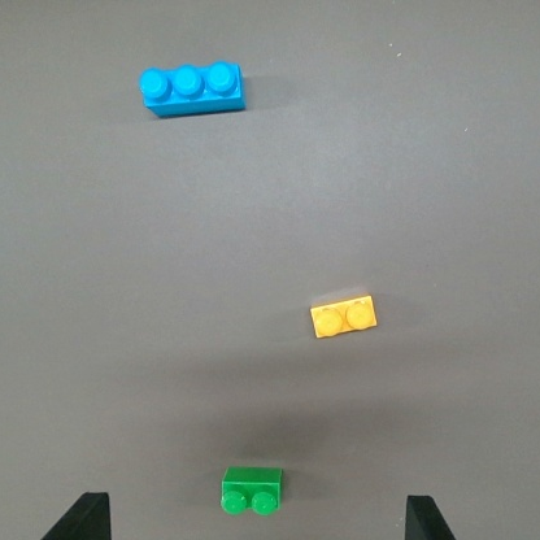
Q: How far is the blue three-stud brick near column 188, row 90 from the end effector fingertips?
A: 41.7 centimeters
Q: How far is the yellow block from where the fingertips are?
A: 34.5 centimeters
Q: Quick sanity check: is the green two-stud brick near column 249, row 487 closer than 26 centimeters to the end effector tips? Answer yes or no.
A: No
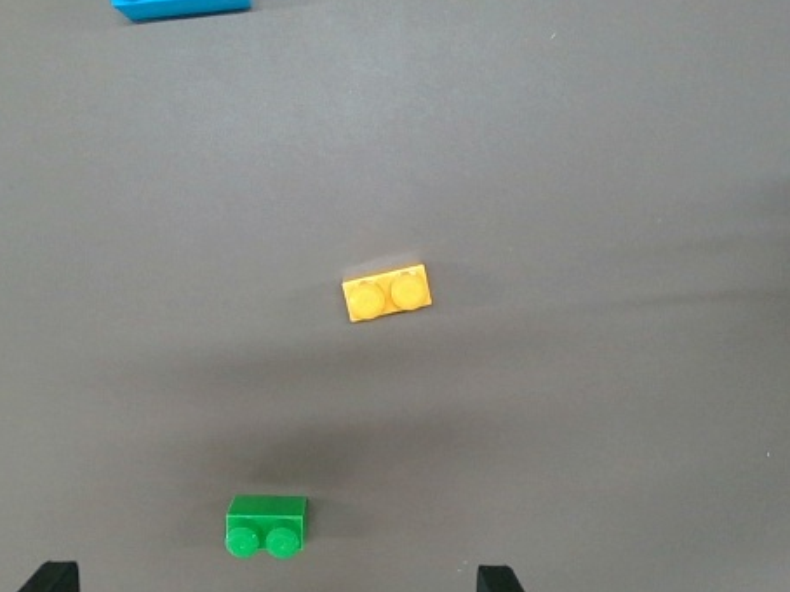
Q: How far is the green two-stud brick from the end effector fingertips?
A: 38.5 centimeters
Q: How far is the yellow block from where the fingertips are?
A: 34.3 centimeters
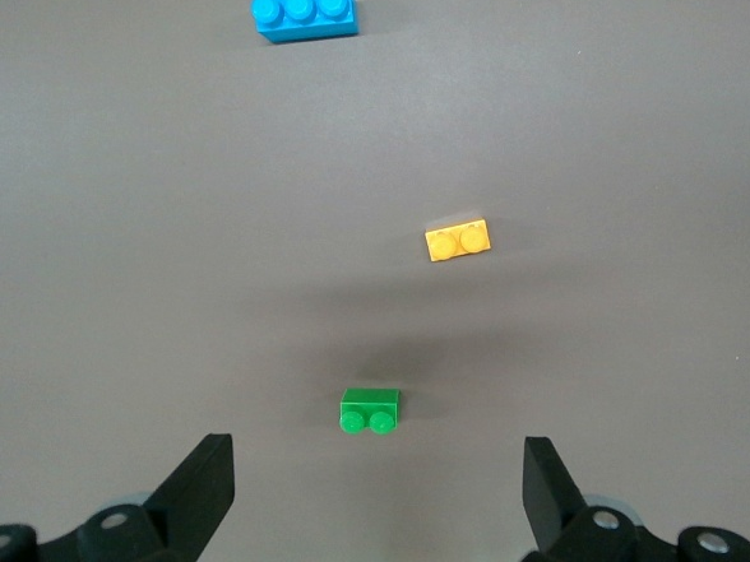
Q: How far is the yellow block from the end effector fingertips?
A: 34.7 centimeters
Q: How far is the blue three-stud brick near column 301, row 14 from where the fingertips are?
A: 42.4 centimeters
